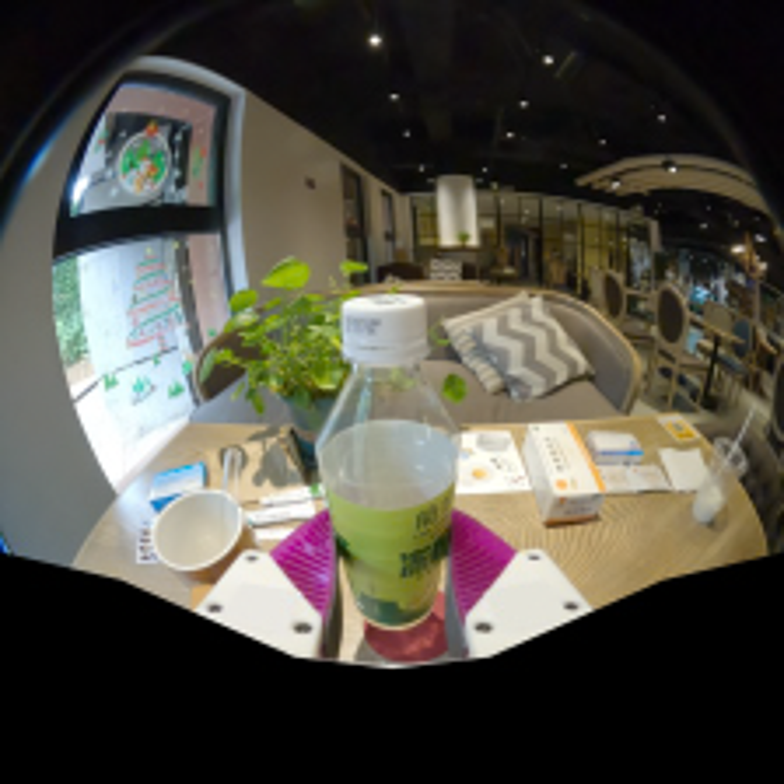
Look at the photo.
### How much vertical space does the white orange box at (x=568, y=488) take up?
~5.3 cm

